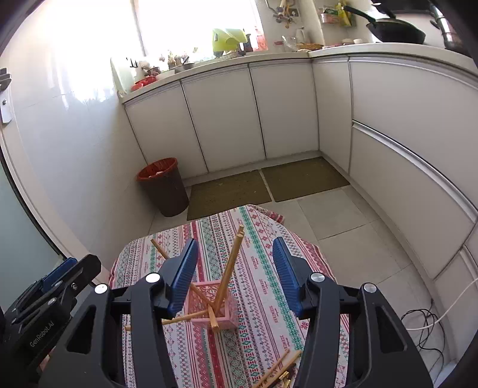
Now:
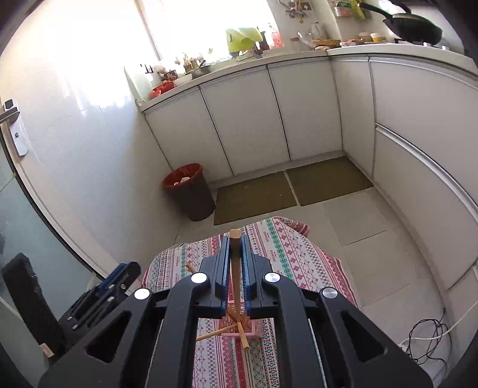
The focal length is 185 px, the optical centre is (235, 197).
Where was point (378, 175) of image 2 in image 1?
[355, 172]
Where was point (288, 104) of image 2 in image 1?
[266, 102]
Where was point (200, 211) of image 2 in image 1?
[173, 207]
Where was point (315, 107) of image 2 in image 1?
[293, 106]
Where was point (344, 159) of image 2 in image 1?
[320, 159]
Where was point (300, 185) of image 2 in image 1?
[275, 183]
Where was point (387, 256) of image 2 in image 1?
[366, 250]
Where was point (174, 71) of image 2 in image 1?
[157, 67]
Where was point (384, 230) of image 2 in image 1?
[362, 225]
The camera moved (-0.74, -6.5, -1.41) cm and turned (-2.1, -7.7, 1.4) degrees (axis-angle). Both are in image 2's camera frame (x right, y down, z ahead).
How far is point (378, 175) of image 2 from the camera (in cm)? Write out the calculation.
Match in image 1: (355, 172)
Lens distortion: too large to triangulate
Depth by eye ≈ 74.2 cm
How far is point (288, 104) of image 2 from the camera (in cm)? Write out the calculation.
Match in image 1: (266, 102)
Lens distortion: too large to triangulate
Depth by eye ≈ 96.7 cm
